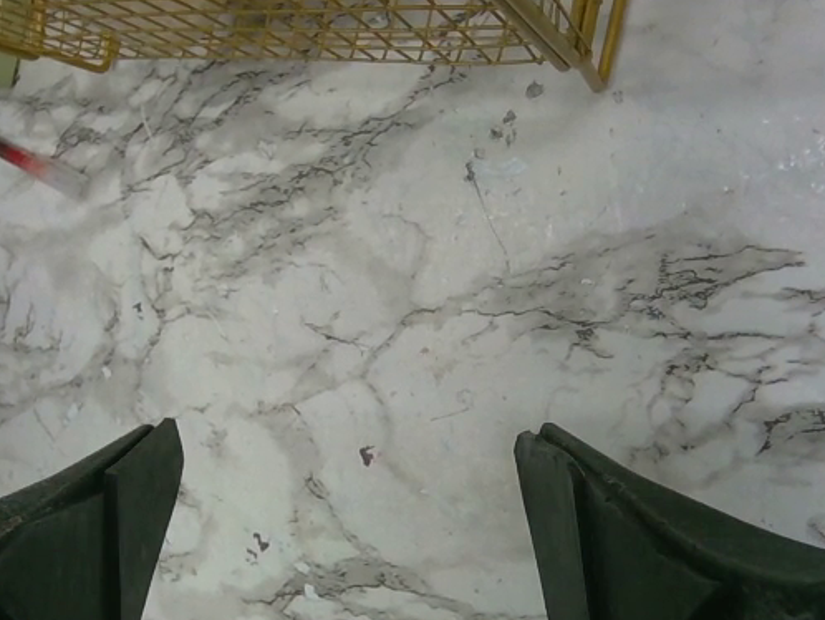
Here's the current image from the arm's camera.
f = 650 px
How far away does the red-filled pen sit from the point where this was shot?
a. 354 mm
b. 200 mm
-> a. 354 mm
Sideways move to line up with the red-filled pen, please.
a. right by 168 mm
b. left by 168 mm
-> b. left by 168 mm
